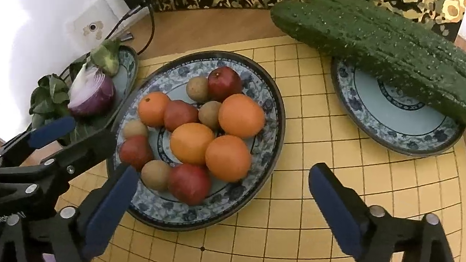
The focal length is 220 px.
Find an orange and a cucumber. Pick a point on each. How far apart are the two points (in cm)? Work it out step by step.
Orange: pixel (228, 157), depth ≈ 14.7 cm
Cucumber: pixel (339, 29), depth ≈ 15.4 cm
Gap across the image ≈ 13.0 cm
Depth gap = 15.4 − 14.7 = 0.7 cm
Distance = √(gap across the image² + depth gap²) = √(13.0² + 0.7²) = 13.0 cm
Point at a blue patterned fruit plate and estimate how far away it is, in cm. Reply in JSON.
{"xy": [158, 210], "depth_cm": 16.2}
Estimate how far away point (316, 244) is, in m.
0.122
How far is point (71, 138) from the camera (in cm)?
21.7
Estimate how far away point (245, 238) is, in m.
0.141
